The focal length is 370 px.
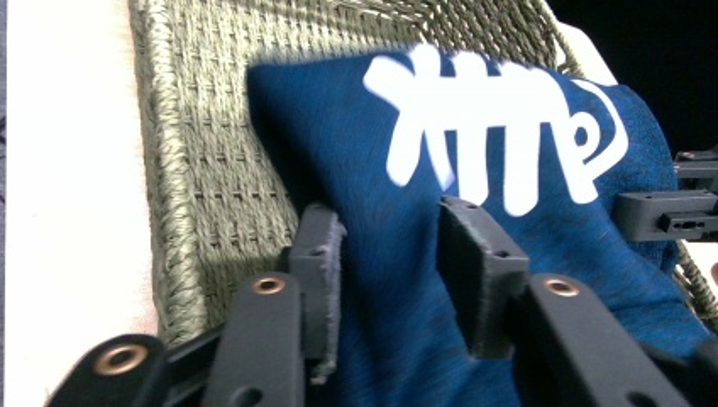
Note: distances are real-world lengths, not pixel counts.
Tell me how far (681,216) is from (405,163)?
0.148 m

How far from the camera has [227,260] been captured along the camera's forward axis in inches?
7.96

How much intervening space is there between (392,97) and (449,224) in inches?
2.00

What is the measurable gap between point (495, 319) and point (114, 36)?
0.266 m

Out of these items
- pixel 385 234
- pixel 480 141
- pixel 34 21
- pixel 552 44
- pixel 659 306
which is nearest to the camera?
pixel 385 234

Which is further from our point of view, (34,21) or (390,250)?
(34,21)

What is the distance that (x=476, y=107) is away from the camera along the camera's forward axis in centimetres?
14.9

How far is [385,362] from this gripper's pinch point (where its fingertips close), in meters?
0.043

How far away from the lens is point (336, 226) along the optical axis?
0.096m

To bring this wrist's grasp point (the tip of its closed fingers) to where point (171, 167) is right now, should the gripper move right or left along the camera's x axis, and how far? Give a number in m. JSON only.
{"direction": "left", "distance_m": 0.054}

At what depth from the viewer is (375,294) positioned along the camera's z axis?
0.105 metres

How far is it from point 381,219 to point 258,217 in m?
0.137

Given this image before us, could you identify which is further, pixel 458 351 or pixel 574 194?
pixel 574 194

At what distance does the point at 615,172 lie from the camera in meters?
0.184

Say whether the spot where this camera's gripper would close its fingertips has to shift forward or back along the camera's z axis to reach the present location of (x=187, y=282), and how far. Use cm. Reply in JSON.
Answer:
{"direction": "back", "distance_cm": 3.5}

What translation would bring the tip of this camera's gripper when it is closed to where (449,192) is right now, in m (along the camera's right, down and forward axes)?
(0.022, -0.011, 0.016)

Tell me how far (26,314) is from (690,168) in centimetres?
33.9

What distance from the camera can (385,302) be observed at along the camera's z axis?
0.368 ft

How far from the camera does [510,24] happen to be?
28.8cm

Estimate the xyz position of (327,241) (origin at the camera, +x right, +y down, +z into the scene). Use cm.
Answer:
(-0.7, 0.8, 8.2)

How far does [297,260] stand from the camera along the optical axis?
0.246 ft

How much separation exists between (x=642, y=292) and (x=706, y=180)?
3.80 inches

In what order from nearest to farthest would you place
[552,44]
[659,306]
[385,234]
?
[385,234], [659,306], [552,44]

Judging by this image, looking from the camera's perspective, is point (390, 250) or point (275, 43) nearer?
point (390, 250)

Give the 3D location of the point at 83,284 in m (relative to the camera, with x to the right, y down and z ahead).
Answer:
(-0.128, 0.037, 0.170)

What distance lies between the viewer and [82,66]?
8.20 inches

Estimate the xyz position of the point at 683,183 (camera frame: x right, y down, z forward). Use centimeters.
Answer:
(18.8, -1.1, 21.1)
